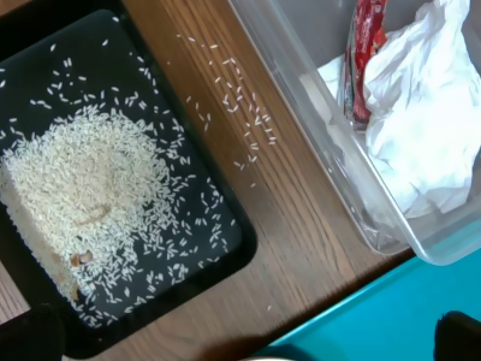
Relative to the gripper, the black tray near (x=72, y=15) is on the left.
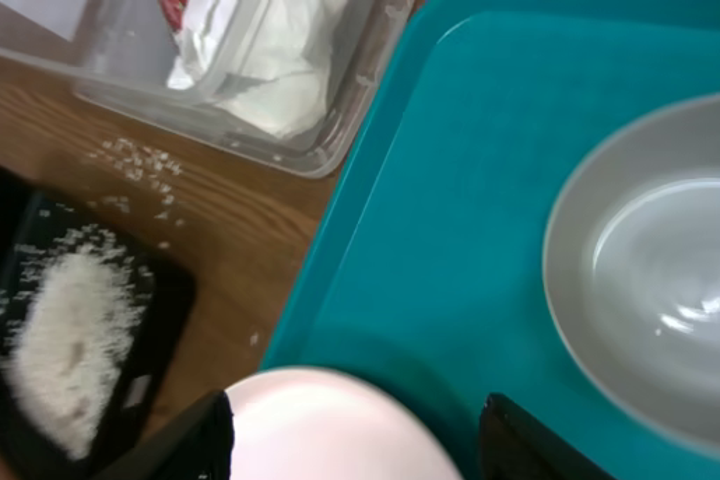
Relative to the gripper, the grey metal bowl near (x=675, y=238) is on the right.
